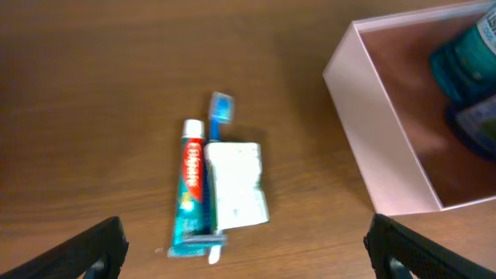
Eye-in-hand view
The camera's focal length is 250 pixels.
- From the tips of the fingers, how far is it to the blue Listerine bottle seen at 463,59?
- 35.6 centimeters.
